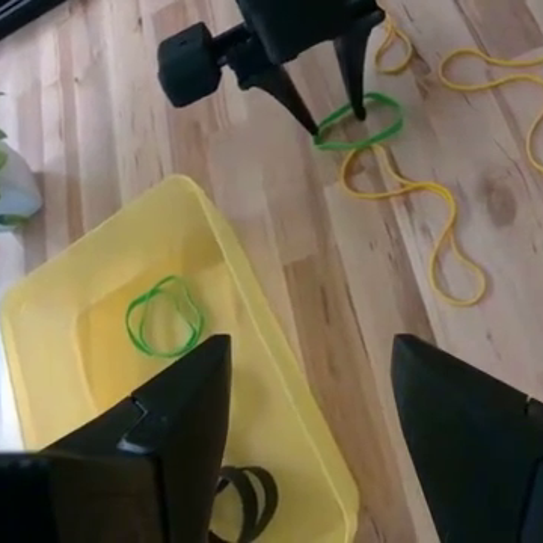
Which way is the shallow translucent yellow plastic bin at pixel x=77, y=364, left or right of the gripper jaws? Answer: Easy: left.
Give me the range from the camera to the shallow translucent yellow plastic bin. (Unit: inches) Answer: The camera is 16 inches from the shallow translucent yellow plastic bin.
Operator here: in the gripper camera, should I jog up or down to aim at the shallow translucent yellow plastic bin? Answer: The gripper should go down.
